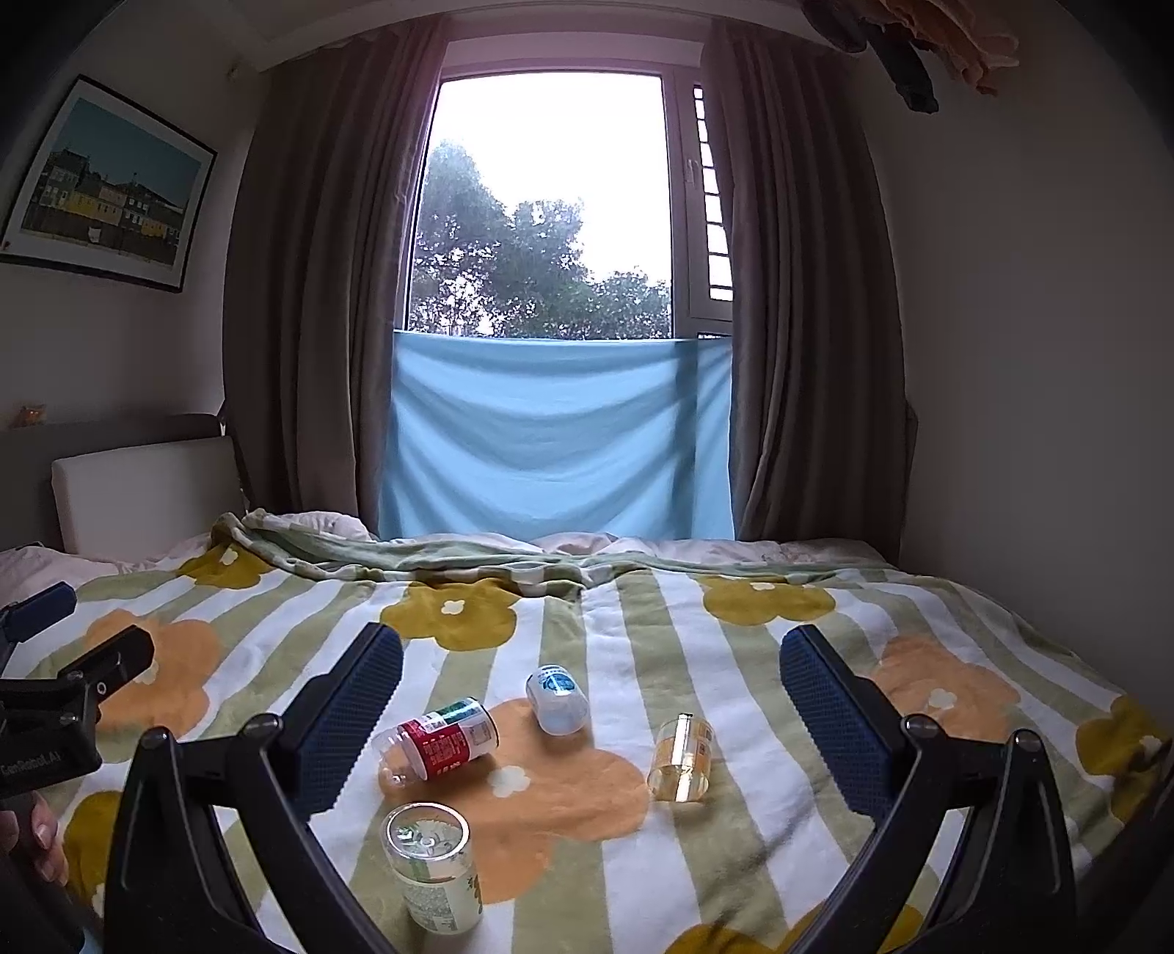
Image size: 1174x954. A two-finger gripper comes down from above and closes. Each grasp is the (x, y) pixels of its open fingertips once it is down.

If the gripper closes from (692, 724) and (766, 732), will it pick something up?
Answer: No

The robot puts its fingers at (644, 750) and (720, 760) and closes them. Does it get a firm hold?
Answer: Yes

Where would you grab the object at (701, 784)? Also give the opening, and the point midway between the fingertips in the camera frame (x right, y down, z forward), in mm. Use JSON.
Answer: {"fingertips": [[645, 753], [718, 762]], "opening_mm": 77, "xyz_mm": [97, 262, 401]}

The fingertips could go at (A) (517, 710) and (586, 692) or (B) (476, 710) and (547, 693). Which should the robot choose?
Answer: A

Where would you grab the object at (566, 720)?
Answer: [[520, 713], [585, 693]]

